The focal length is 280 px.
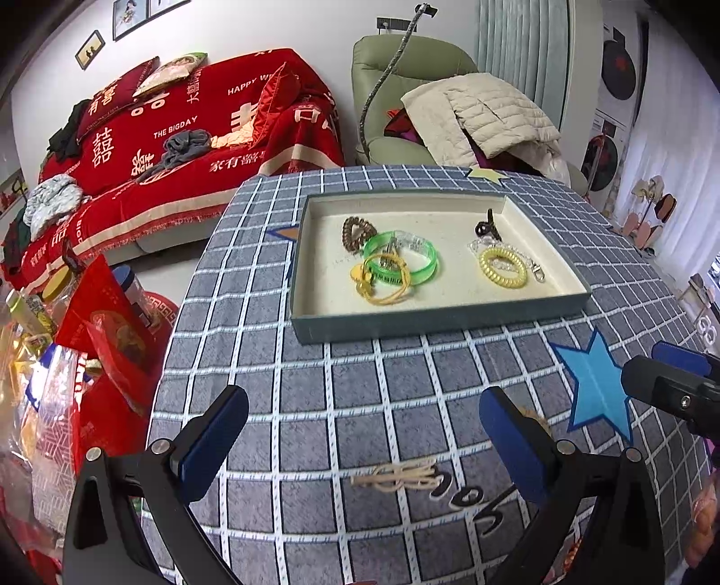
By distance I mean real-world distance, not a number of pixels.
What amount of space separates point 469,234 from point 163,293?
1.285 m

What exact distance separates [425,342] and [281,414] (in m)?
0.127

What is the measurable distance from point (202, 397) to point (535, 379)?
27.2cm

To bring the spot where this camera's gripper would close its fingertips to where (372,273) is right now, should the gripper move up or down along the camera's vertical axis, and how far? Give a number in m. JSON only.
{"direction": "up", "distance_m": 0.068}

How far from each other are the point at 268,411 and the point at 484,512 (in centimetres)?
16.6

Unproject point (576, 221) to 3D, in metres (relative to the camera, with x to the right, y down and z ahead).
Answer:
(0.398, -0.161, 0.388)

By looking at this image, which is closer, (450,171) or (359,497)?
(359,497)

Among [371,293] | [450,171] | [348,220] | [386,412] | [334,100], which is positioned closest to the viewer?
[386,412]

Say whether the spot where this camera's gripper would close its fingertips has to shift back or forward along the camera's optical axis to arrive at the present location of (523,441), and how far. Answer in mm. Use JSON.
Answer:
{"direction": "back", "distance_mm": 60}

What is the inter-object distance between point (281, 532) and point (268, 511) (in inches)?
0.65

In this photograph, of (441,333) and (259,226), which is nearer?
(441,333)

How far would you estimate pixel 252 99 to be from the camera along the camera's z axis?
1.110m

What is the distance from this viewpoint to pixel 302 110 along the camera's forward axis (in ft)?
2.530

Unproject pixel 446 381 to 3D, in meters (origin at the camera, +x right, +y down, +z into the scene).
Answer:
(0.063, 0.056, 0.199)

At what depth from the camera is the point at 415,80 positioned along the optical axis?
100.3 centimetres

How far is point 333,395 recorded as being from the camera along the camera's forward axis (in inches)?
7.64

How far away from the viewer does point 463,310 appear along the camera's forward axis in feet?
0.679

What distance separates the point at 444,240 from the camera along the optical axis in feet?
1.043

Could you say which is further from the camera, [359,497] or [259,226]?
[259,226]

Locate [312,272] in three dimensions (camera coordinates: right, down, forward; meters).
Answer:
(-0.051, -0.036, 0.279)

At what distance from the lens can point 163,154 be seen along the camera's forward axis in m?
1.045

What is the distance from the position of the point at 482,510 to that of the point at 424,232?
298 millimetres

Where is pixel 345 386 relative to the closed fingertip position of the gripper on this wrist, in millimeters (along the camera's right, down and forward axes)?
(-12, 23, 68)

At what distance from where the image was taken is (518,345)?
0.218 m

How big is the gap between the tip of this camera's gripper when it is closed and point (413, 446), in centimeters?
7.6

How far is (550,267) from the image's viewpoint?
28.2cm

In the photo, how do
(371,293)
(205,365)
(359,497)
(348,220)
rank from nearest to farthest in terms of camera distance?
(359,497)
(205,365)
(371,293)
(348,220)
